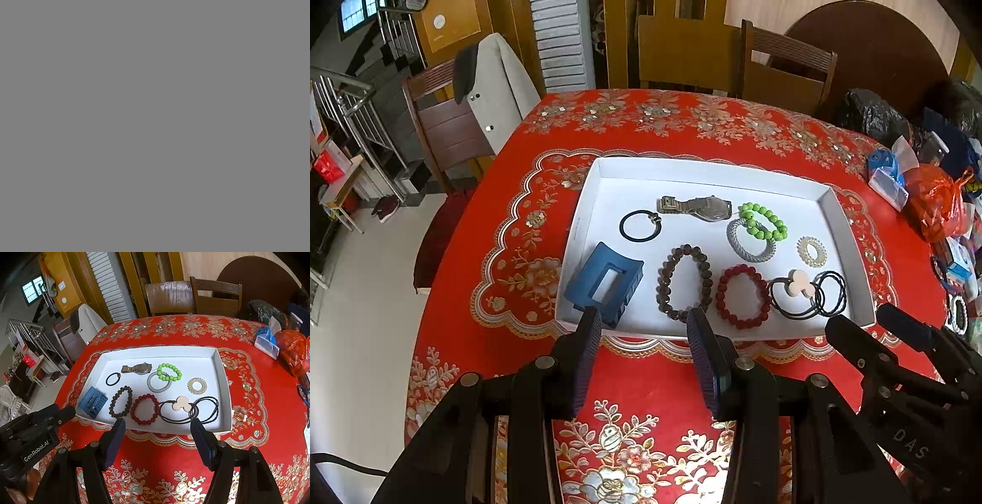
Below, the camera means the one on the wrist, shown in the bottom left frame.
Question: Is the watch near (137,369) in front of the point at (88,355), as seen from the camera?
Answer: Yes

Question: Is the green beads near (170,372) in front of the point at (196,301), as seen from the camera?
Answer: Yes

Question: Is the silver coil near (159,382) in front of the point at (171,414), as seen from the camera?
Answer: No

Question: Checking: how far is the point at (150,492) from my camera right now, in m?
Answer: The depth is 0.155 m.

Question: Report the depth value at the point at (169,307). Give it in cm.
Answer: 75.8 cm, roughly.

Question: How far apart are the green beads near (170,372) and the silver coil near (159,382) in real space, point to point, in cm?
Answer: 3.8 cm or so.

